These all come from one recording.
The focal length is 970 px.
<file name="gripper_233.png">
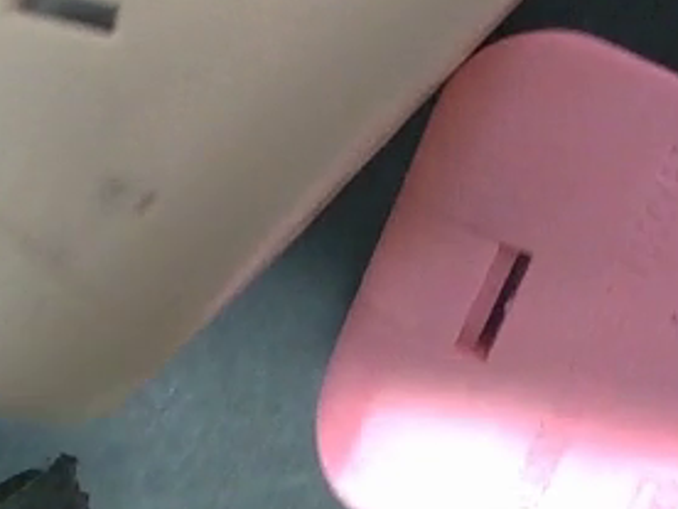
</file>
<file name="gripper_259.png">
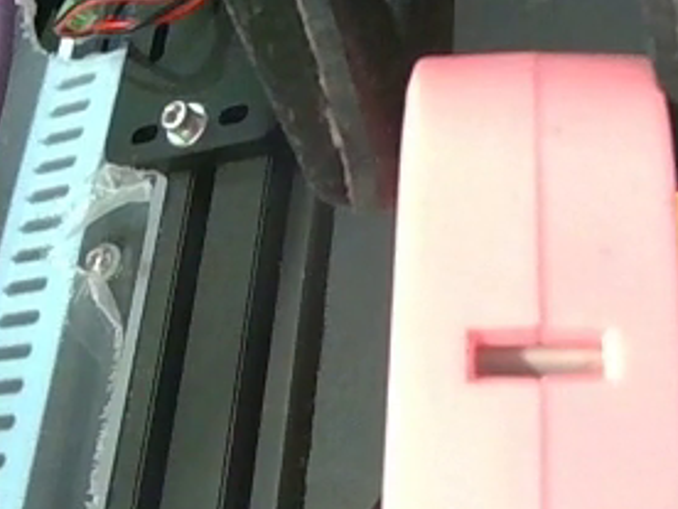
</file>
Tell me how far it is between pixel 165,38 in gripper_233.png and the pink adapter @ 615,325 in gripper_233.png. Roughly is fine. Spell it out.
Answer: six centimetres
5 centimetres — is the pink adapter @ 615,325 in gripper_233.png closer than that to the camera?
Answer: no
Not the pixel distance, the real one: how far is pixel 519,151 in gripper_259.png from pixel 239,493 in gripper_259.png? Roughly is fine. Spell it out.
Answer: twenty-two centimetres
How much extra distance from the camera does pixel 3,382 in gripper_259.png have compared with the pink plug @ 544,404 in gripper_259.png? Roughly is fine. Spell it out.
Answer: twenty-seven centimetres
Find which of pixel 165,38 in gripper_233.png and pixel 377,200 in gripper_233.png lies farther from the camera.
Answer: pixel 377,200 in gripper_233.png
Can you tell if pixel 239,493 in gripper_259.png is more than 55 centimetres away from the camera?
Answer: no
